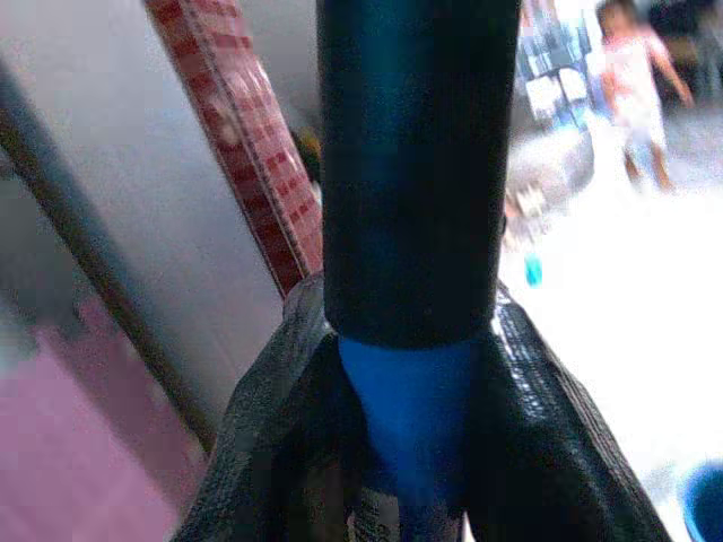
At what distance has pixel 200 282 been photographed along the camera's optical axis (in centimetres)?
79.6

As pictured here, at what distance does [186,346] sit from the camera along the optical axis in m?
0.855

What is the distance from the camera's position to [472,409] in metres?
0.063

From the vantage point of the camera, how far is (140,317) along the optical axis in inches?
32.48

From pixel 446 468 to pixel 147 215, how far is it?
2.602ft

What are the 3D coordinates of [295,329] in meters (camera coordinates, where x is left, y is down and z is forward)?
(0.010, 0.009, 0.067)

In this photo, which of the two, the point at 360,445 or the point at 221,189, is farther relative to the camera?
the point at 221,189

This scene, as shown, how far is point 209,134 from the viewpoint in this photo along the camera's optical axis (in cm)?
64.4

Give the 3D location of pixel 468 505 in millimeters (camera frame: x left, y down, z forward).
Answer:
(-16, 37, 70)

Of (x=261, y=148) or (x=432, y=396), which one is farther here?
(x=261, y=148)

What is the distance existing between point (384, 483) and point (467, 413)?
0.053 feet

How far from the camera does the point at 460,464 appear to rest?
6.6 cm

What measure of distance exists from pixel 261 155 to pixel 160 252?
0.893 ft

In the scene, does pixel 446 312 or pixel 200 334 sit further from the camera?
pixel 200 334

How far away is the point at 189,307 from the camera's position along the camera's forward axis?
81.9cm

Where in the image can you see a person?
(638, 84)

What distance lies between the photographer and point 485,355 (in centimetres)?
6.2

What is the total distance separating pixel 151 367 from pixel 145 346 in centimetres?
4.0
